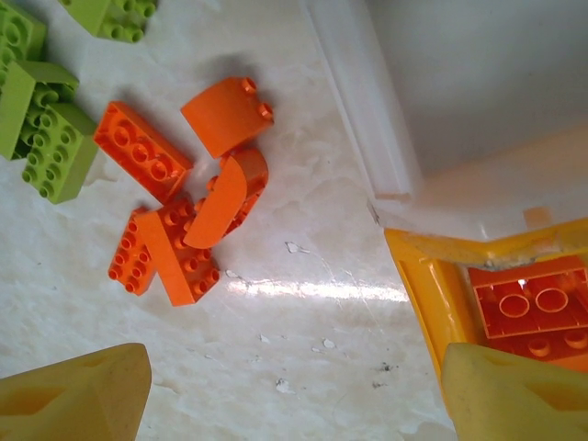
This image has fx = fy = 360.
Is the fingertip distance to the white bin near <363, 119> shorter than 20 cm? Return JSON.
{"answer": true}

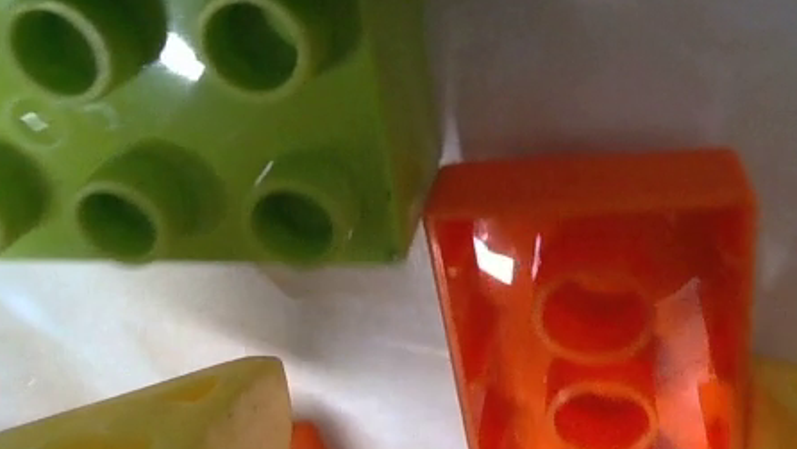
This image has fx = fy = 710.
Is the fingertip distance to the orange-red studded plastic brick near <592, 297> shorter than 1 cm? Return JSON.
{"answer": false}

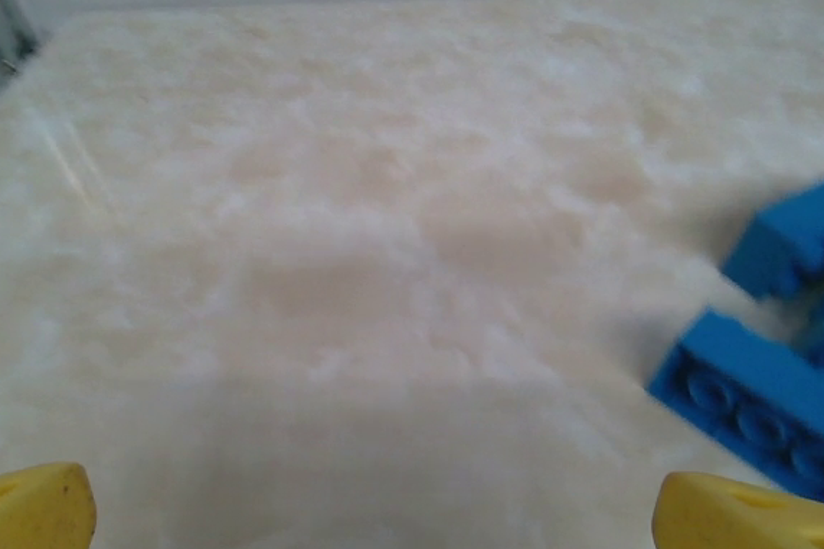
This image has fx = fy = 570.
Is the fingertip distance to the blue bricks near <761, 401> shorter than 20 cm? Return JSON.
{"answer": true}

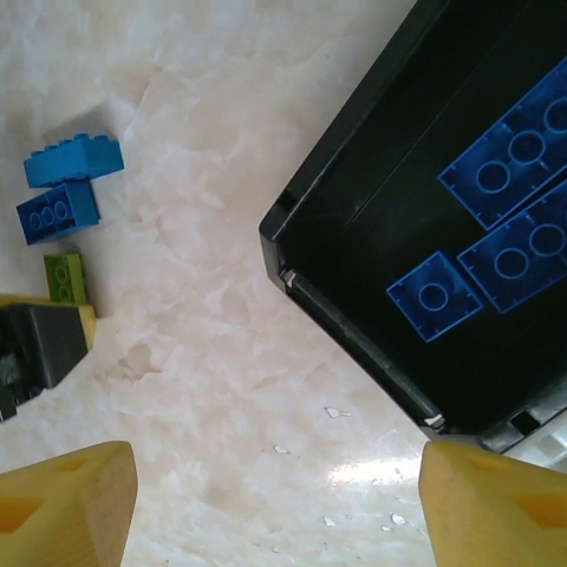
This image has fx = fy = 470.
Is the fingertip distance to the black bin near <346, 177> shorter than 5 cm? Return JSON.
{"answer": false}

